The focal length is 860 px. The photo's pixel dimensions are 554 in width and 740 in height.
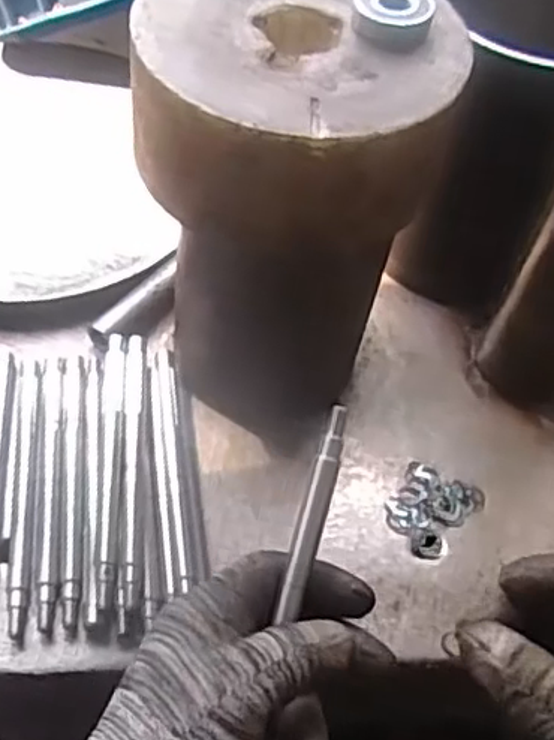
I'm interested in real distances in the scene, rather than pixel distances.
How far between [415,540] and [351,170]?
22.1 centimetres

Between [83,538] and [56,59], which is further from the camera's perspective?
[56,59]

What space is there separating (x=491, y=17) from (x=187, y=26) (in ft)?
0.908

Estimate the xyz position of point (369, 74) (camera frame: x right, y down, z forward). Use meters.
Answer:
(0.038, -0.124, 0.360)

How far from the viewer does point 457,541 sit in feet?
1.568

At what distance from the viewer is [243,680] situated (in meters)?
0.307

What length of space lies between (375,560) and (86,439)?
172 mm

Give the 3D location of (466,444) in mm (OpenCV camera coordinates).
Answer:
(113, 44, 517)

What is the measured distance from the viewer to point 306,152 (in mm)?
334

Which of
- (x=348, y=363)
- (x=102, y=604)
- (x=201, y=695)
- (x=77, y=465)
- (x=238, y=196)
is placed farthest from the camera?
(x=348, y=363)

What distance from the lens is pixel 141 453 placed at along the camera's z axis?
46.6 cm

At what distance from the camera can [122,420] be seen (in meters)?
0.475

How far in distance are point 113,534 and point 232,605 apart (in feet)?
0.356

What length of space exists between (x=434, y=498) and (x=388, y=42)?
0.246m

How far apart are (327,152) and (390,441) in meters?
0.221

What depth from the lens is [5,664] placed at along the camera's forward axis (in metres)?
0.412

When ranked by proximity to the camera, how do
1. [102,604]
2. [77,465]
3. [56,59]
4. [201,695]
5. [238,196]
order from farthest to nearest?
1. [56,59]
2. [77,465]
3. [102,604]
4. [238,196]
5. [201,695]

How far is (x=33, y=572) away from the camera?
429 mm

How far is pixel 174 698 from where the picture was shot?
30.4 cm

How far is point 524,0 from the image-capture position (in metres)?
0.549

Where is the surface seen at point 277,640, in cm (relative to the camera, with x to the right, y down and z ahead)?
(0.0, 10.2, 32.2)

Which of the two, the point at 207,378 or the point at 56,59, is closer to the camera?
the point at 207,378

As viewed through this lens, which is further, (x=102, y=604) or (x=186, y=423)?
(x=186, y=423)
